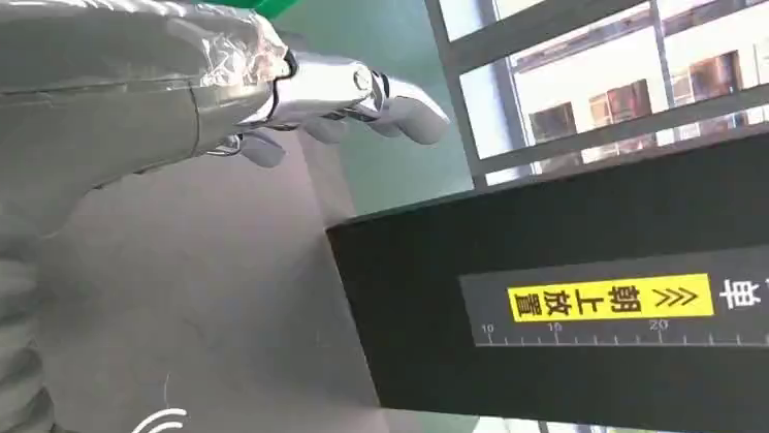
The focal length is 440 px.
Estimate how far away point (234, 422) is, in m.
0.218
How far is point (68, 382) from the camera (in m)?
0.160
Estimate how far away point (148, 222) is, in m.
0.193
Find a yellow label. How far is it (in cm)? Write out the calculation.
Pixel: (664, 297)
Endpoints: (610, 280), (611, 319)
Size in the image = √((611 - 610)² + (319 - 280)²) = 39 px
True size ≈ 1.8 cm
Distance = focal length · true size / size in the image = 440 · 1.8 / 39 = 20.3 cm
